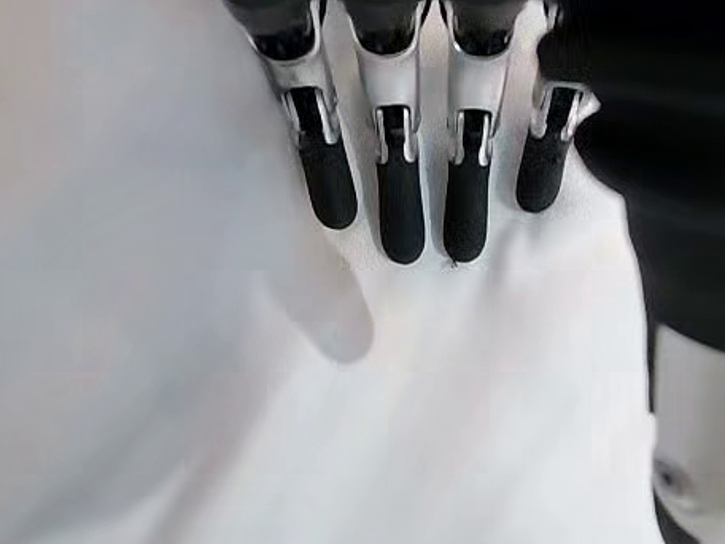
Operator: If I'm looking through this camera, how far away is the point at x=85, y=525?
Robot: about 174 millimetres
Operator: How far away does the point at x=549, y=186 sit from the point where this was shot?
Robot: about 169 millimetres
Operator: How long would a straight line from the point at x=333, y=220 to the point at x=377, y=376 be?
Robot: about 57 millimetres
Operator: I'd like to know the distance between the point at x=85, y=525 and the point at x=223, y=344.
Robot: about 74 millimetres
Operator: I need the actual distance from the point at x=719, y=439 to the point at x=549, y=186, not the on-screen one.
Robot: about 104 millimetres
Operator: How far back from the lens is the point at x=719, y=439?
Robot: about 83 millimetres
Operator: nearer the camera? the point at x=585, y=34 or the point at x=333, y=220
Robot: the point at x=585, y=34
